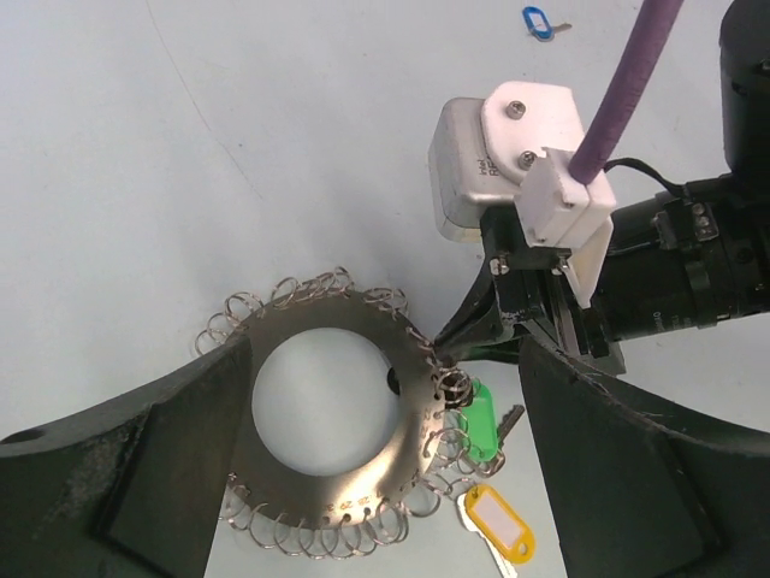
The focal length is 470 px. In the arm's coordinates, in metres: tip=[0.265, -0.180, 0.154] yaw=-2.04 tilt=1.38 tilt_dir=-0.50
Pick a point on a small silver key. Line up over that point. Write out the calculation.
Small silver key: at (501, 560)
Going straight down, the gripper lands at: (343, 438)
Offset right in the image ≈ 0.091 m
Offset up in the image ≈ -0.064 m
Image right, in the arm's axes = (cos(yaw), sin(yaw)) = (cos(-2.04), sin(-2.04)) = (-0.452, -0.892)
Image up, in the arm's axes = (-sin(yaw), cos(yaw)) = (0.892, -0.452)
Move = offset right × image right + offset up × image up = 0.091 × (-0.452, -0.892) + (-0.064) × (0.892, -0.452) = (-0.098, -0.052) m
Target = tip + move = (0.265, -0.180) + (-0.098, -0.052) = (0.167, -0.232) m
Length of the move = √((-0.098)² + (-0.052)²) = 0.111 m
Already lined up (within 0.02 m)? 0.111 ≥ 0.02, so no
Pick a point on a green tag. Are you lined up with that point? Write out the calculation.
Green tag: at (479, 414)
Going straight down, the gripper lands at: (343, 438)
Offset right in the image ≈ 0.084 m
Offset up in the image ≈ 0.017 m
Image right, in the arm's axes = (cos(yaw), sin(yaw)) = (cos(-2.04), sin(-2.04)) = (-0.452, -0.892)
Image up, in the arm's axes = (-sin(yaw), cos(yaw)) = (0.892, -0.452)
Move = offset right × image right + offset up × image up = 0.084 × (-0.452, -0.892) + 0.017 × (0.892, -0.452) = (-0.023, -0.083) m
Target = tip + move = (0.265, -0.180) + (-0.023, -0.083) = (0.242, -0.263) m
Length of the move = √((-0.023)² + (-0.083)²) = 0.086 m
Lined up (within 0.02 m)? 0.086 ≥ 0.02, so no
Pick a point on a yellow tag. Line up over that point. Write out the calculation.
Yellow tag: at (490, 512)
Going straight down, the gripper lands at: (343, 438)
Offset right in the image ≈ 0.086 m
Offset up in the image ≈ -0.039 m
Image right, in the arm's axes = (cos(yaw), sin(yaw)) = (cos(-2.04), sin(-2.04)) = (-0.452, -0.892)
Image up, in the arm's axes = (-sin(yaw), cos(yaw)) = (0.892, -0.452)
Move = offset right × image right + offset up × image up = 0.086 × (-0.452, -0.892) + (-0.039) × (0.892, -0.452) = (-0.074, -0.059) m
Target = tip + move = (0.265, -0.180) + (-0.074, -0.059) = (0.191, -0.239) m
Length of the move = √((-0.074)² + (-0.059)²) = 0.095 m
Already lined up (within 0.02 m)? 0.095 ≥ 0.02, so no
